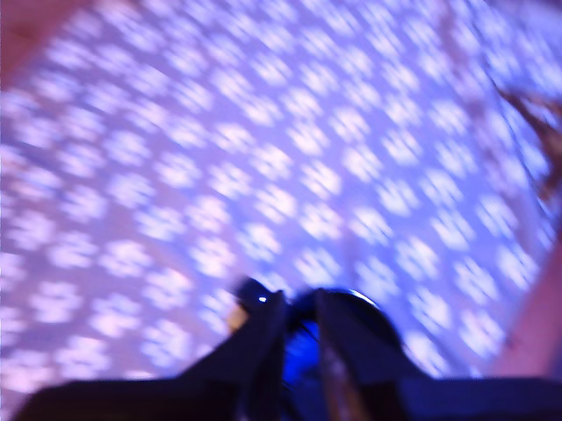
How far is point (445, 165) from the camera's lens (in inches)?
14.56

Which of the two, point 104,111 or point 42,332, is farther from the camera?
point 104,111

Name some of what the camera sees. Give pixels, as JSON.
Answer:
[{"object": "coffee capsule", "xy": [299, 361]}]

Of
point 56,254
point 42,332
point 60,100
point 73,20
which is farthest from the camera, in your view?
point 73,20

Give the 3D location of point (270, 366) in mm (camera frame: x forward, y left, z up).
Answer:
(94, 3, -36)

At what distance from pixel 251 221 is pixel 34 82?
0.264m

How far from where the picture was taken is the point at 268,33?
0.428 meters

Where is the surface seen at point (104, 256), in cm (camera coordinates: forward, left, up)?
(33.1, 14.9, -3.5)

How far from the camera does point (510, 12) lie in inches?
17.46

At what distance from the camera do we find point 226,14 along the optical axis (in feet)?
1.432

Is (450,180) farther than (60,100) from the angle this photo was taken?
No

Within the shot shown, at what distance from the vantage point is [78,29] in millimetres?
420

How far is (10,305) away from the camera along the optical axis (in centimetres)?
31.4

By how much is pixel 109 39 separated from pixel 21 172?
0.167 metres

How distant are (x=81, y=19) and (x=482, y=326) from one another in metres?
0.489

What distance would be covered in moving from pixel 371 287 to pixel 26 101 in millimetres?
369

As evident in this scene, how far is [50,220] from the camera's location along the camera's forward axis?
342 millimetres

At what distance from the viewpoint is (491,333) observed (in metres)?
0.312
